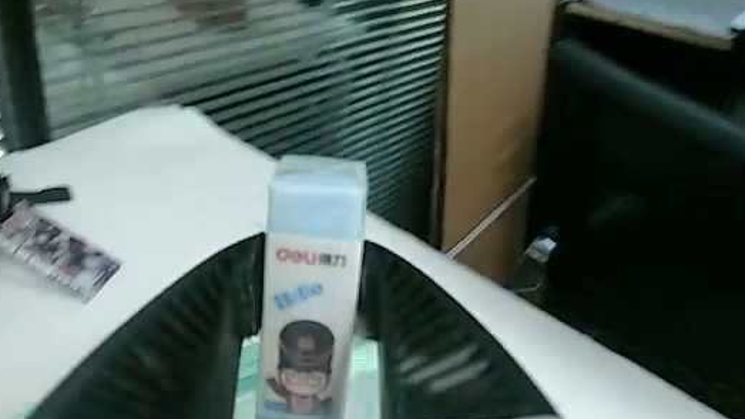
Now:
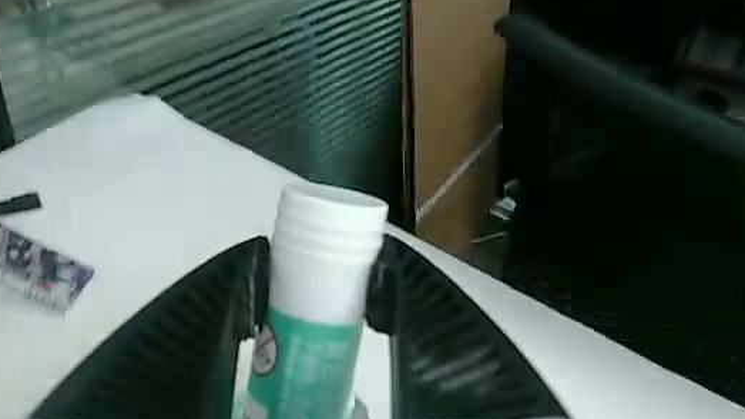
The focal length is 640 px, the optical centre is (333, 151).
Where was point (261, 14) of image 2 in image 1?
[300, 44]
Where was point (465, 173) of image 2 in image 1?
[495, 220]
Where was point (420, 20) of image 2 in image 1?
[456, 64]
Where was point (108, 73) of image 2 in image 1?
[148, 86]
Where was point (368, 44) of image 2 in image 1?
[402, 85]
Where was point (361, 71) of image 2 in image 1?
[393, 111]
